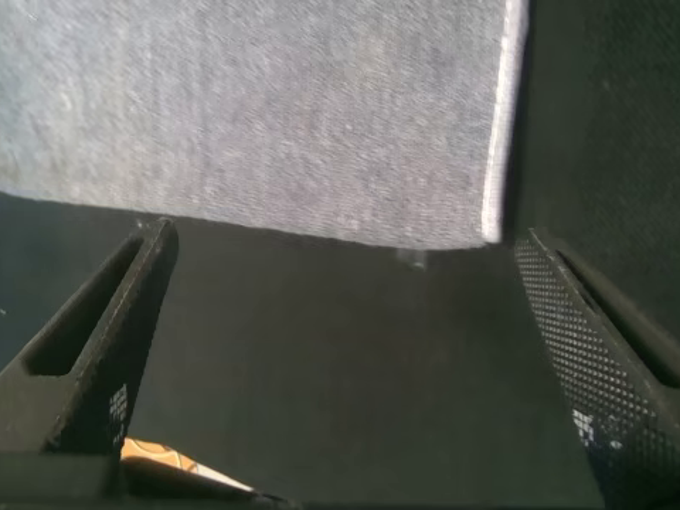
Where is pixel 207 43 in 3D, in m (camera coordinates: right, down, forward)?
(-0.067, -0.106, 0.226)

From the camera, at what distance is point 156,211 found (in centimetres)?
25.8

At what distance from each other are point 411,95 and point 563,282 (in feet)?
0.402

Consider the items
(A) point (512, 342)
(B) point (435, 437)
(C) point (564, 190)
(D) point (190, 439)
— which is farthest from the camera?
(D) point (190, 439)

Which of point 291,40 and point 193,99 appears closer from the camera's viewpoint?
point 291,40

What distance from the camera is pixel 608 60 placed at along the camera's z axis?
7.07 inches

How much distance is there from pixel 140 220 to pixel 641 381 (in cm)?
26.3

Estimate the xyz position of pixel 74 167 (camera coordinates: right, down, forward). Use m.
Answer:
(-0.165, -0.054, 0.273)

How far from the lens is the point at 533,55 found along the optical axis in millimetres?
187

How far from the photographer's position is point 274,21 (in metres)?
0.213

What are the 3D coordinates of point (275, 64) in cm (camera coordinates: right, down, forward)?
(-3.1, -9.0, 21.7)

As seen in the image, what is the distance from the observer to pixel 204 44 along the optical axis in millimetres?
227

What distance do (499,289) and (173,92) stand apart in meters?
0.192

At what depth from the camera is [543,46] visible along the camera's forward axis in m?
0.185

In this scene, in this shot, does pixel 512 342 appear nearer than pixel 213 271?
Yes

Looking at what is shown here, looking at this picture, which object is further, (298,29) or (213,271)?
(213,271)

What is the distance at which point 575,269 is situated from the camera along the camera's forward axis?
108mm

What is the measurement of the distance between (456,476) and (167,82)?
0.843 feet

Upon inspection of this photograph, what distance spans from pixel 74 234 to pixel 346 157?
203 mm

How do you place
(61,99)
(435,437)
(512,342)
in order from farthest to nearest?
(61,99), (435,437), (512,342)

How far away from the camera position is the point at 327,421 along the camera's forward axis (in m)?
0.262

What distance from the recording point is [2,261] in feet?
1.091

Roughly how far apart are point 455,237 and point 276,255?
9.6cm
